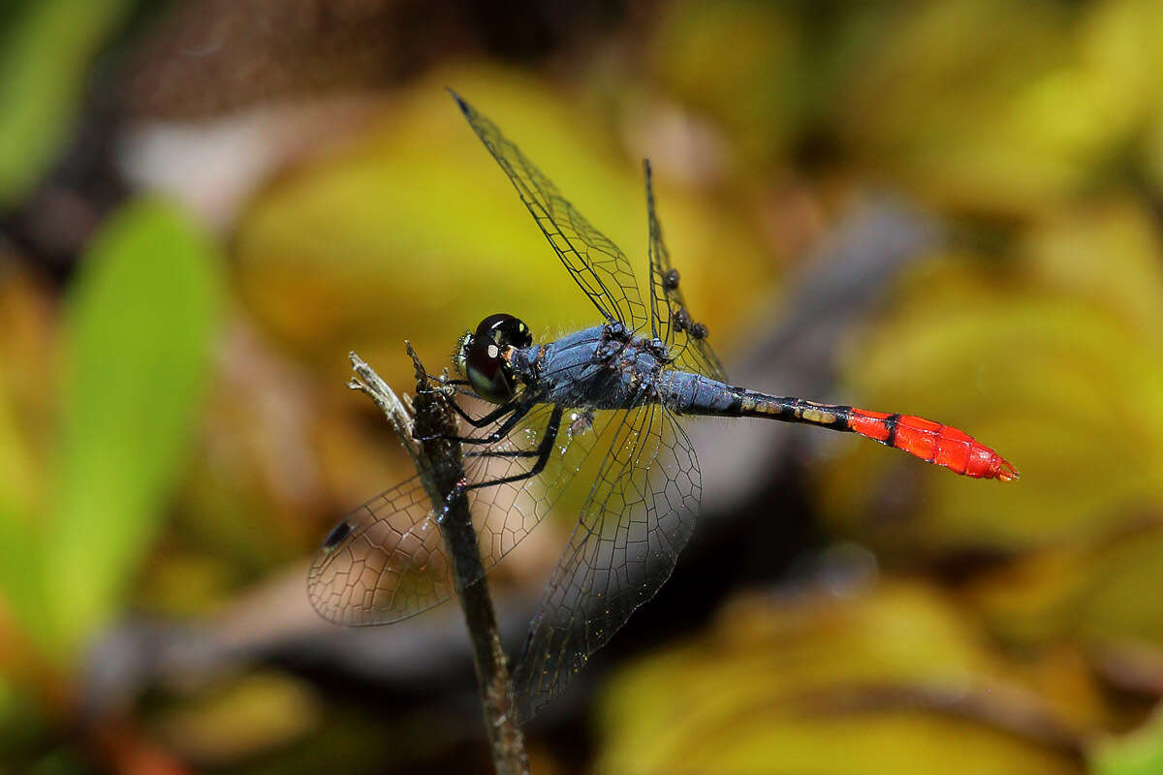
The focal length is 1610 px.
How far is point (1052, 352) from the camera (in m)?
0.10
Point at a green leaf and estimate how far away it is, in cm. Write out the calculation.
Position in the image: (126, 404)
Opposite edges: (66, 652), (168, 205)
Size in the image = √((168 − 66)² + (652 − 205)²) = 458 px
Physical size ≈ 2.8 cm
Distance = focal length × physical size ÷ size in the image = 1610 × 2.8 ÷ 458 = 9.8 cm
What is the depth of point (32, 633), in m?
0.10
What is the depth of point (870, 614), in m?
0.10
